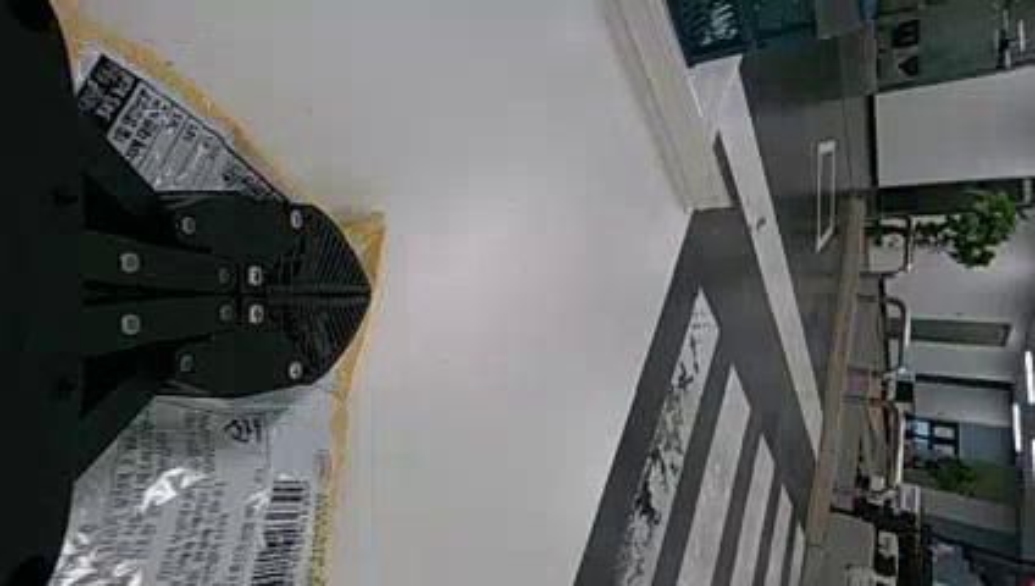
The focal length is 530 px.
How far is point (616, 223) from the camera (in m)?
0.429
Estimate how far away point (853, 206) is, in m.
7.285
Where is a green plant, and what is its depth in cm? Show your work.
Pixel: (972, 230)
Opposite edges: (960, 212), (990, 263)
Apparent span = √((990 − 960)² + (263 − 212)²) = 59 px
Real span ≈ 71.7 cm
Distance = focal length × real span ÷ apparent span = 530 × 71.7 ÷ 59 = 644.1 cm
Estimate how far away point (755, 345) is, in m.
3.583
